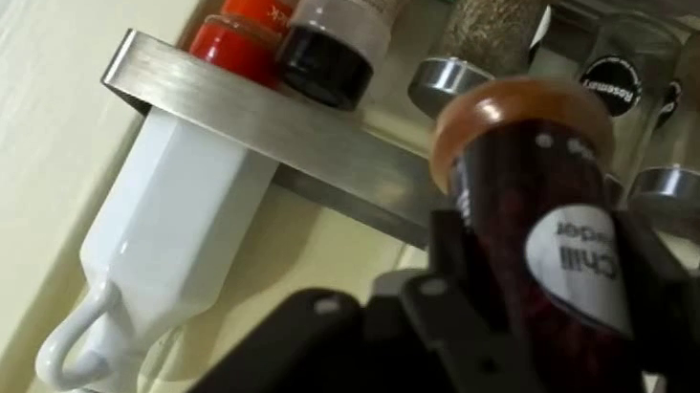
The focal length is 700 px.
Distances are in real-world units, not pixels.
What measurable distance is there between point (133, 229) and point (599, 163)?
0.201 m

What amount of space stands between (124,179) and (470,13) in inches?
6.38

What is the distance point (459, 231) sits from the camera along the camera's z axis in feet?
0.490

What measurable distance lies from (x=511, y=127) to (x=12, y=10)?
0.294m

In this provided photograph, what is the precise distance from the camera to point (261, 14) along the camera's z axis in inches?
12.81

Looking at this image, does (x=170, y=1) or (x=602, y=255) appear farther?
(x=170, y=1)

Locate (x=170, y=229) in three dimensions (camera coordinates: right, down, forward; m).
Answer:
(-0.074, 0.013, 0.298)

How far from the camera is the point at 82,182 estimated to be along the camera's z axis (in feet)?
1.124

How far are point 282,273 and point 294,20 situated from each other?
0.402 ft

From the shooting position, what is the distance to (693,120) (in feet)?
0.960

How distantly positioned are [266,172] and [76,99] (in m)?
0.104

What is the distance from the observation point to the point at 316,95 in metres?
0.306

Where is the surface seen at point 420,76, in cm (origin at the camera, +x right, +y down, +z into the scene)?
(2.9, -5.0, 28.9)

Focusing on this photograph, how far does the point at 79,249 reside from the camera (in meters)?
0.341

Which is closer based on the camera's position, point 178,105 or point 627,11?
point 178,105

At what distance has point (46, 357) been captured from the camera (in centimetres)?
27.9

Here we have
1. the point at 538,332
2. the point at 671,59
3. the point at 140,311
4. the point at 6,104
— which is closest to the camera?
the point at 538,332

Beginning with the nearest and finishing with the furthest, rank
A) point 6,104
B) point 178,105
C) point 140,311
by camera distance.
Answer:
point 178,105 → point 140,311 → point 6,104

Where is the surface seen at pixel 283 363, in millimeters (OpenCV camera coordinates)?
(-10, 24, 104)

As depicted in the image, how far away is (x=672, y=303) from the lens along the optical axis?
124 millimetres

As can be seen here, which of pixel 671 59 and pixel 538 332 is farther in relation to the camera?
pixel 671 59

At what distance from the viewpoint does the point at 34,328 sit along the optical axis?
13.28 inches

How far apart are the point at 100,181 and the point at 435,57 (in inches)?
6.70
